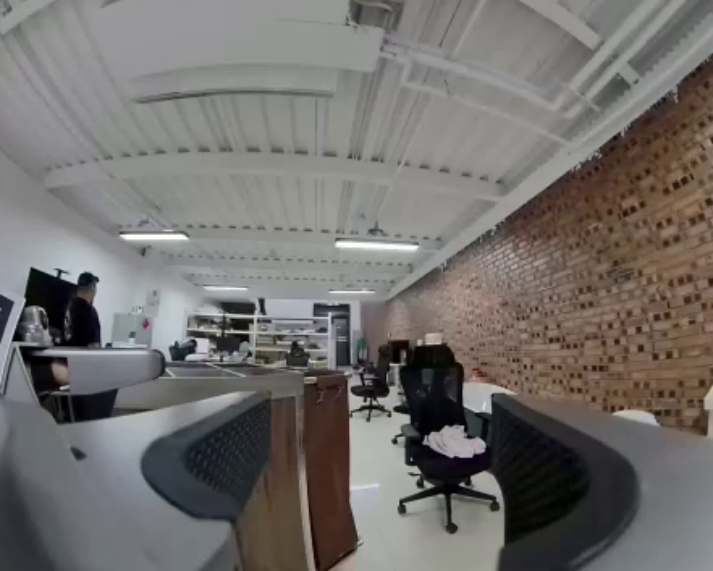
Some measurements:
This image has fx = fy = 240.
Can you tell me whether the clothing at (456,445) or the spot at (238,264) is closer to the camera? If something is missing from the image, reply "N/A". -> the clothing at (456,445)
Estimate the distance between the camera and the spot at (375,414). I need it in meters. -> 3.76 metres
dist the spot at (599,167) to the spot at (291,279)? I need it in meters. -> 5.46 metres
